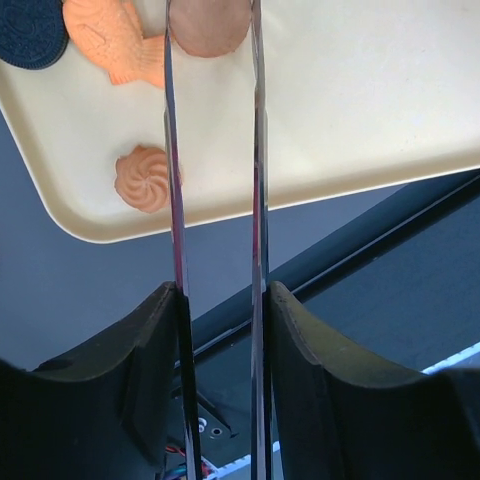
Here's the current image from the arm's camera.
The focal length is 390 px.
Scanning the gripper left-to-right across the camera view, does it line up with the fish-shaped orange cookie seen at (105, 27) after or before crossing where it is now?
before
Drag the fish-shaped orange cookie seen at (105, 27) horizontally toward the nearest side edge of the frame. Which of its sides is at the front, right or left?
left
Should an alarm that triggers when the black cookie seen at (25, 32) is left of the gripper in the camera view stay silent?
no
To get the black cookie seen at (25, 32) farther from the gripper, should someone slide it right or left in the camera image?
left
